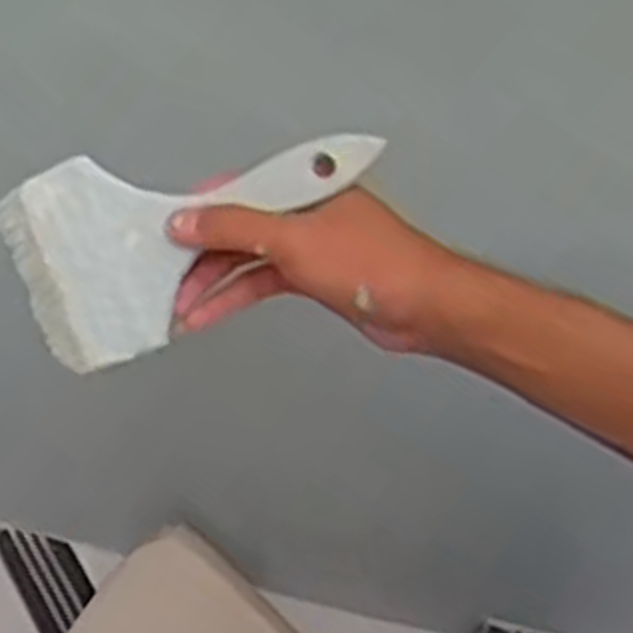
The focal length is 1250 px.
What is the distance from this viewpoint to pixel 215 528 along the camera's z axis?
1.740 metres

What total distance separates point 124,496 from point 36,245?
3.609ft

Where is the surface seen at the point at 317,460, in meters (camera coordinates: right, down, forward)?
(0.000, 0.183, 1.618)

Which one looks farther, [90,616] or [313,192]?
[90,616]

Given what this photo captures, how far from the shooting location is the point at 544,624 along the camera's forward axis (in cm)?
175.0

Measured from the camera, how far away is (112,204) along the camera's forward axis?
1.957 ft

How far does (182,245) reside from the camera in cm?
59.1

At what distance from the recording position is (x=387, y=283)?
1.865 feet

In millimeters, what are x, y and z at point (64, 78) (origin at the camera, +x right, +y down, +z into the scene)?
(-192, -182, 933)

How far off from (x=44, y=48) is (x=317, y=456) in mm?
828

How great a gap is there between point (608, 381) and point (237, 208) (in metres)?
0.182

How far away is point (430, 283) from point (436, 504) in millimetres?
1122

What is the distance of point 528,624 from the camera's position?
5.770ft

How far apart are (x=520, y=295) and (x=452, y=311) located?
31 mm

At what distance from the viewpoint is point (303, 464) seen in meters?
1.620

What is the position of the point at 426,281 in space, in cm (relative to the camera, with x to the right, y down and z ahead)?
(4.9, -1.6, 57.0)

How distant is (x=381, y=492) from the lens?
1647mm

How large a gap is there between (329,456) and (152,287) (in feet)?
3.365

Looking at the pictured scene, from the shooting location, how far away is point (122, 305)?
61.2 cm
